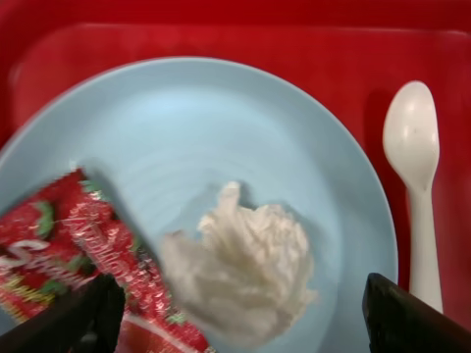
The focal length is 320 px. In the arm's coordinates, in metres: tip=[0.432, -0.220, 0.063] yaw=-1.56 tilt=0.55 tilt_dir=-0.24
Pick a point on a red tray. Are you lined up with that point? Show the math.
Red tray: pixel (346, 47)
Spot straight below the gripper: (223, 256)
Error right in the picture: about 0.067 m
Error up in the picture: about 0.113 m
Picture right, in the arm's axes = (cos(yaw), sin(yaw)) = (cos(-1.56), sin(-1.56)) = (0.011, -1.000)
Picture up, in the arm's axes = (-sin(yaw), cos(yaw)) = (1.000, 0.011)
Move = error right * picture right + error up * picture up = 0.067 * (0.011, -1.000) + 0.113 * (1.000, 0.011) = (0.114, -0.066) m
Goal = tip + move = (0.432, -0.220) + (0.114, -0.066) = (0.546, -0.286) m
Length of the move = sqrt(0.114^2 + (-0.066)^2) = 0.132 m
Lined up (within 0.02 m)? 0.132 >= 0.02, so no
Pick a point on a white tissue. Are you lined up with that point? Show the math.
White tissue: pixel (237, 275)
Spot straight below the gripper: (223, 256)
Error right in the picture: about 0.007 m
Error up in the picture: about -0.008 m
Picture right, in the arm's axes = (cos(yaw), sin(yaw)) = (cos(-1.56), sin(-1.56)) = (0.011, -1.000)
Picture up, in the arm's axes = (-sin(yaw), cos(yaw)) = (1.000, 0.011)
Move = error right * picture right + error up * picture up = 0.007 * (0.011, -1.000) + (-0.008) * (1.000, 0.011) = (-0.008, -0.007) m
Goal = tip + move = (0.432, -0.220) + (-0.008, -0.007) = (0.424, -0.227) m
Length of the move = sqrt((-0.008)^2 + (-0.007)^2) = 0.011 m
Lined up (within 0.02 m)? 0.011 < 0.02, so yes
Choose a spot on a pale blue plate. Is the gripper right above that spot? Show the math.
Pale blue plate: pixel (177, 126)
Spot straight below the gripper: (223, 256)
Error right in the picture: about -0.023 m
Error up in the picture: about 0.063 m
Picture right, in the arm's axes = (cos(yaw), sin(yaw)) = (cos(-1.56), sin(-1.56)) = (0.011, -1.000)
Picture up, in the arm's axes = (-sin(yaw), cos(yaw)) = (1.000, 0.011)
Move = error right * picture right + error up * picture up = -0.023 * (0.011, -1.000) + 0.063 * (1.000, 0.011) = (0.063, 0.024) m
Goal = tip + move = (0.432, -0.220) + (0.063, 0.024) = (0.495, -0.196) m
Length of the move = sqrt(0.063^2 + 0.024^2) = 0.067 m
Lined up (within 0.02 m)? 0.067 >= 0.02, so no
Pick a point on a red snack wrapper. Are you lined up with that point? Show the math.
Red snack wrapper: pixel (22, 256)
Spot straight below the gripper: (223, 256)
Error right in the picture: about -0.082 m
Error up in the picture: about 0.004 m
Picture right, in the arm's axes = (cos(yaw), sin(yaw)) = (cos(-1.56), sin(-1.56)) = (0.011, -1.000)
Picture up, in the arm's axes = (-sin(yaw), cos(yaw)) = (1.000, 0.011)
Move = error right * picture right + error up * picture up = -0.082 * (0.011, -1.000) + 0.004 * (1.000, 0.011) = (0.003, 0.082) m
Goal = tip + move = (0.432, -0.220) + (0.003, 0.082) = (0.435, -0.138) m
Length of the move = sqrt(0.003^2 + 0.082^2) = 0.082 m
Lined up (within 0.02 m)? 0.082 >= 0.02, so no
